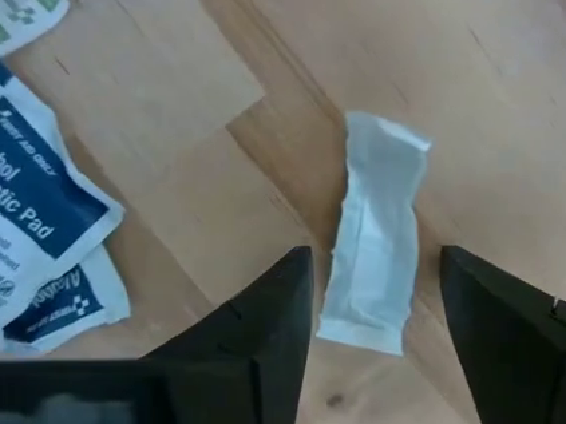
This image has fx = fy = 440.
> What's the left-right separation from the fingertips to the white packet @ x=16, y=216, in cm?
Left 8.8 cm
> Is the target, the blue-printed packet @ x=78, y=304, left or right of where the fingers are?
Left
